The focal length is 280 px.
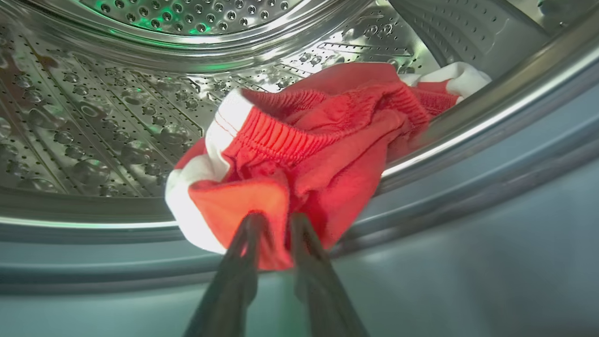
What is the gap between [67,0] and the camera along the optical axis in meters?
0.278

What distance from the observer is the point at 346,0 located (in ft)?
1.067

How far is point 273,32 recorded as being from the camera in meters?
0.347

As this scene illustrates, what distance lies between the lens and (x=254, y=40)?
348 millimetres
